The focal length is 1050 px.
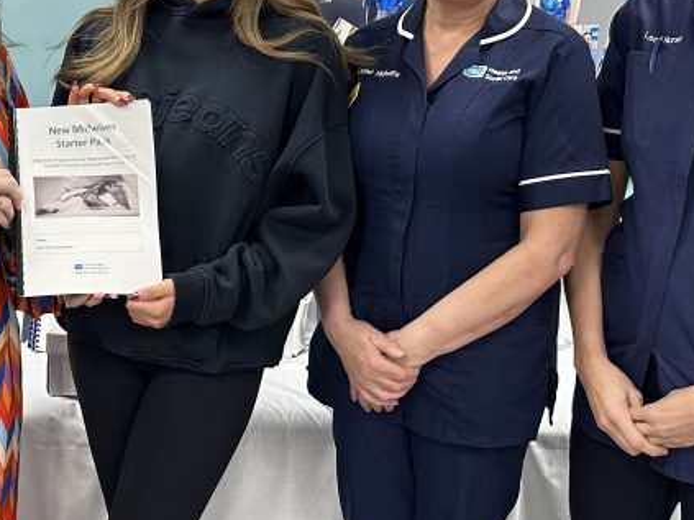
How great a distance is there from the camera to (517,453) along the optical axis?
66.6 inches

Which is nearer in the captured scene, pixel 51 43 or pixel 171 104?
pixel 171 104

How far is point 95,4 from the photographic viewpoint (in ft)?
8.88

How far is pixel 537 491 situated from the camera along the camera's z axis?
2127 millimetres

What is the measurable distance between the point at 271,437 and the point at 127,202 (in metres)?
0.72

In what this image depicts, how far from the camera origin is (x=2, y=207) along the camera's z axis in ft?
4.68

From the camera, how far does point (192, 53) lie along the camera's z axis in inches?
60.3

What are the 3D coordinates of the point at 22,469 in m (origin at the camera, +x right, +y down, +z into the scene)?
(-0.63, 0.41, 1.94)

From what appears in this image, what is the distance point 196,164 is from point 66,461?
76 cm

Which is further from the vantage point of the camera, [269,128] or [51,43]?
[51,43]

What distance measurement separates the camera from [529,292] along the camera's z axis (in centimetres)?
159

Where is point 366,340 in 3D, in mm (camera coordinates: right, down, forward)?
(26, 123, 1620)

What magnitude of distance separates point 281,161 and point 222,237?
139 millimetres

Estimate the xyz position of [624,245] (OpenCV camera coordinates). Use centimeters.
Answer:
(40, -2, 163)

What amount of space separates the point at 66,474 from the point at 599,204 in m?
1.08

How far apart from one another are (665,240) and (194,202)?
659 mm

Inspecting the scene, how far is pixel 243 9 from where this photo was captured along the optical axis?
1.52 m

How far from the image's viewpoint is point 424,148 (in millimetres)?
1574

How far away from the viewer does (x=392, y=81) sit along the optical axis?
1.63 meters

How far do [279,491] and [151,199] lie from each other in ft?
2.63
